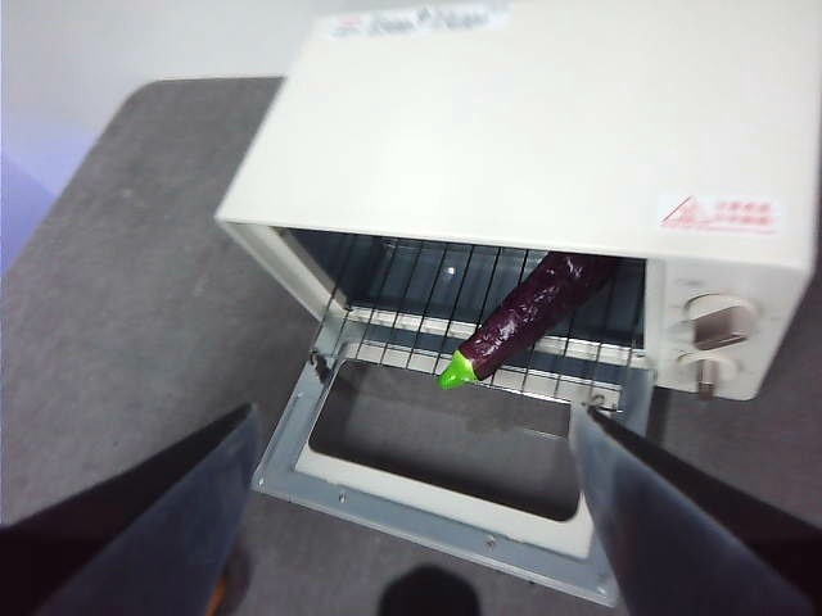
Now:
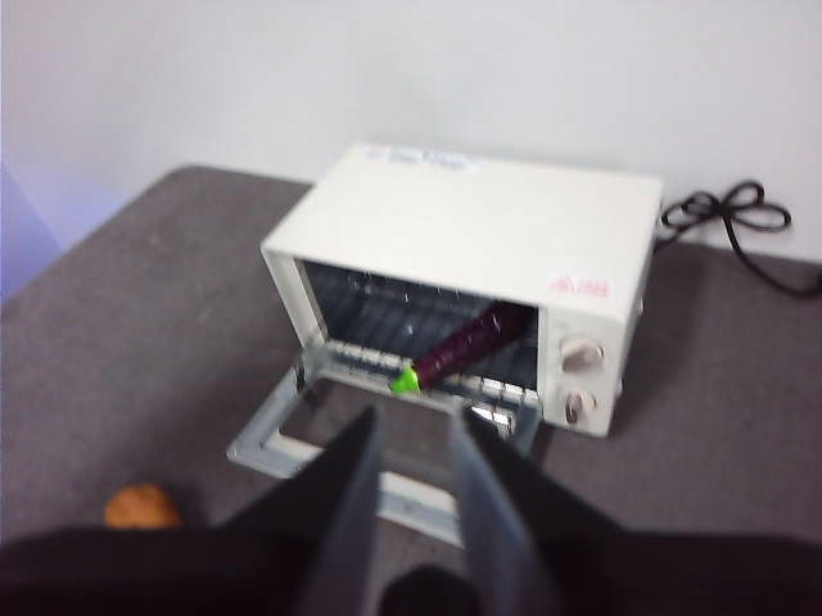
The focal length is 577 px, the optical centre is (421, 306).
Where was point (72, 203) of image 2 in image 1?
[51, 152]
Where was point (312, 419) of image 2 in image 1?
[350, 411]
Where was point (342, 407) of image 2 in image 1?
[384, 392]
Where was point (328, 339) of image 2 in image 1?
[348, 305]
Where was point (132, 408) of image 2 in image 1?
[143, 421]
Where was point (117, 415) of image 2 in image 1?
[128, 431]
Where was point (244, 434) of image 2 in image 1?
[270, 454]
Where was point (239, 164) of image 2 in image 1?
[204, 71]
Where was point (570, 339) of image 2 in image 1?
[706, 300]
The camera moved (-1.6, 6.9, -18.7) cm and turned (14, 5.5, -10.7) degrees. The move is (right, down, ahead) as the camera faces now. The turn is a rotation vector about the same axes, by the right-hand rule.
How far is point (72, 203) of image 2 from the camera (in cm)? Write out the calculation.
In image 1: (51, 152)
Lens distortion: small
With the camera's turn undone = (51, 152) rotated by (-14, -5.5, 10.7) degrees = (12, 219)
Disparity in x = 12 - 72 = -60 px
Pixels from centre = 12 - 421 = -409 px
Depth = (focal length * move right - pixels from centre * move ahead) / disparity = (577 * (-1.6) - (-409) * (-18.7)) / (-60) = (-923.2 - 7648.3) / (-60) = -8571.5 / (-60) = 142.9 cm
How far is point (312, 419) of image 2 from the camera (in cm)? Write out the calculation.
In image 1: (350, 411)
Lens distortion: small
With the camera's turn undone = (350, 411) rotated by (-14, -5.5, 10.7) degrees = (251, 547)
Disparity in y = 547 - 419 = 128 px
Pixels from centre = 547 - 306 = 241 px
Depth = (focal length * move down - pixels from centre * move ahead) / disparity = (577 * 6.9 - 241 * (-18.7)) / 128 = (3981.3 - (-4506.7)) / 128 = 8488 / 128 = 66.3 cm
